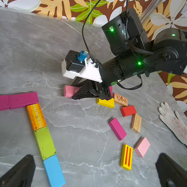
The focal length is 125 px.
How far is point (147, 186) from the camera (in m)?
0.359
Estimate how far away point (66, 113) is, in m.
0.343
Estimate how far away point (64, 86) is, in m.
0.351
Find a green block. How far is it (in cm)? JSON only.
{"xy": [44, 143], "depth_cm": 27.4}
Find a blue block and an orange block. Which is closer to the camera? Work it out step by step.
Blue block: pixel (53, 172), depth ≈ 25.8 cm
Orange block: pixel (36, 116), depth ≈ 29.0 cm
Compare the depths: 25.8 < 29.0
Closer to the camera: blue block
